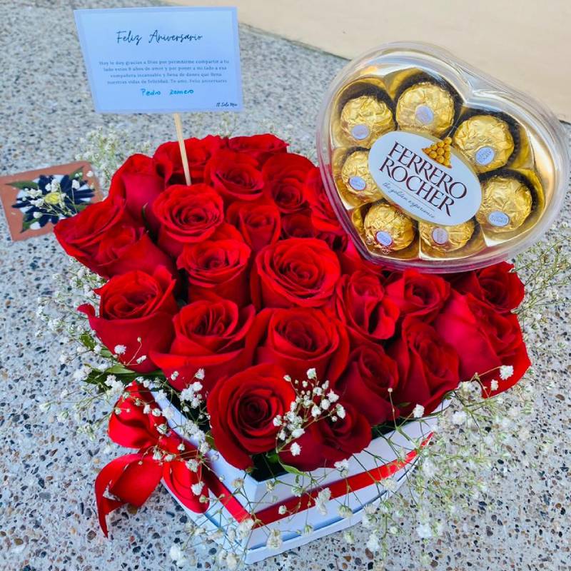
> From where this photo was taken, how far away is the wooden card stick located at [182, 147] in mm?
around 547 mm
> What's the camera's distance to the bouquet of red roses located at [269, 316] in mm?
around 493 mm
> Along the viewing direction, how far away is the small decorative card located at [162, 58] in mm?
around 514 mm
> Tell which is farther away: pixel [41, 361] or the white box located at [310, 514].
pixel [41, 361]
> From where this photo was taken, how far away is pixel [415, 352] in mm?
around 488 mm
